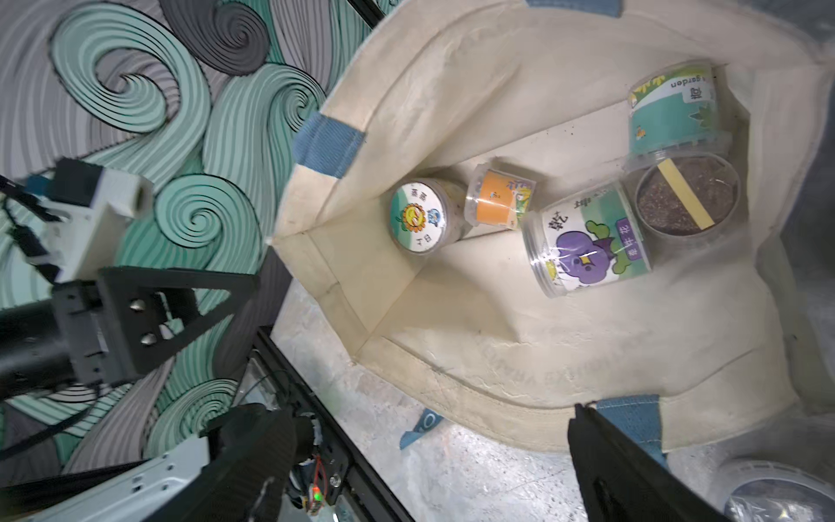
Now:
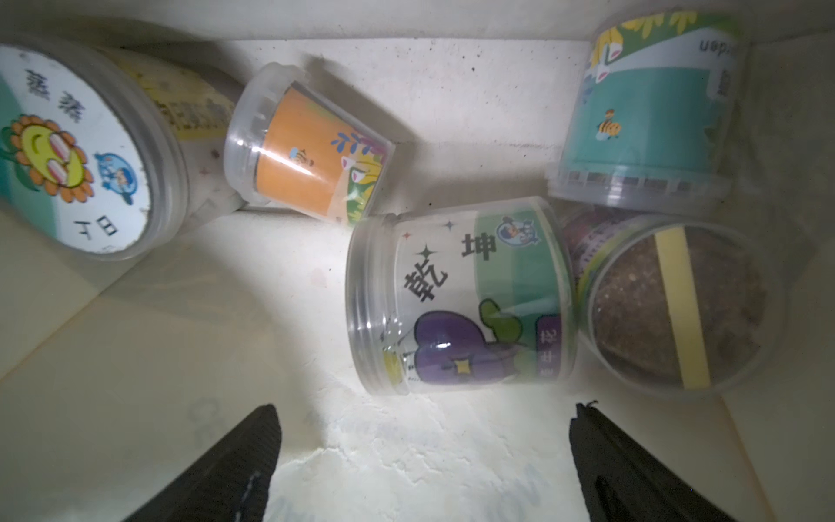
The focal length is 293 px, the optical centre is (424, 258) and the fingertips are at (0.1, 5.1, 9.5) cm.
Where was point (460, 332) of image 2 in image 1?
[578, 239]
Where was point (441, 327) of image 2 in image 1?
[569, 240]
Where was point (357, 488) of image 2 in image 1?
[542, 357]
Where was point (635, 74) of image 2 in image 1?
[644, 107]
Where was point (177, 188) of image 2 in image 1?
[450, 218]
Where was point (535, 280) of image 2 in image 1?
[611, 206]
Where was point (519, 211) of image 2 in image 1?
[604, 185]
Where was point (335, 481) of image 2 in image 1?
[529, 355]
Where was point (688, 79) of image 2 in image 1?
[671, 100]
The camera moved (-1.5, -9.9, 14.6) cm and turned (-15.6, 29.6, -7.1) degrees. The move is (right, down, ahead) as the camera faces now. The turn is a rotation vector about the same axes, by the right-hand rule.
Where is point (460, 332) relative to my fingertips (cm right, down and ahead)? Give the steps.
Match in image 1: (578, 239)
Lens distortion: small
Without the rotation = (578, 239) rotated by (15.6, -29.6, 7.1) degrees = (423, 170)
Parallax in y = 170 - 332 = -162 px
Pixels from centre = 170 - 258 = -88 px
Depth = (focal length * move down - pixels from centre * move ahead) / parallax = (293 * (-9.9) - (-88) * 14.6) / (-162) = (-2900.7 - (-1284.8)) / (-162) = -1615.9 / (-162) = 10.0 cm
Right of the camera = (x - centre x) * depth / focal length = (460 - 424) * 10.0 / 293 = 1.2 cm
Down from the camera = (y - centre y) * depth / focal length = (332 - 258) * 10.0 / 293 = 2.5 cm
From the fingertips = (right, down, depth) - fingertips = (1.2, 2.5, 10.0) - (0.1, 5.1, 9.5) = (1.1, -2.6, 0.5) cm
Is that point where the fingertips would close? no
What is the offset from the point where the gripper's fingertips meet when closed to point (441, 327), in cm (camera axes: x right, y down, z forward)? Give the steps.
Match in image 1: (569, 240)
Lens distortion: small
Without the rotation = (569, 240) rotated by (15.6, -29.6, 7.1) degrees = (415, 170)
Parallax in y = 170 - 327 = -157 px
Pixels from centre = 170 - 258 = -88 px
Depth = (focal length * move down - pixels from centre * move ahead) / parallax = (293 * (-9.9) - (-88) * 14.6) / (-157) = (-2900.7 - (-1284.8)) / (-157) = -1615.9 / (-157) = 10.3 cm
Right of the camera = (x - centre x) * depth / focal length = (441 - 424) * 10.3 / 293 = 0.6 cm
Down from the camera = (y - centre y) * depth / focal length = (327 - 258) * 10.3 / 293 = 2.4 cm
From the fingertips = (right, down, depth) - fingertips = (0.6, 2.4, 10.3) - (0.1, 5.1, 9.5) = (0.5, -2.7, 0.8) cm
Is that point where the fingertips would close? no
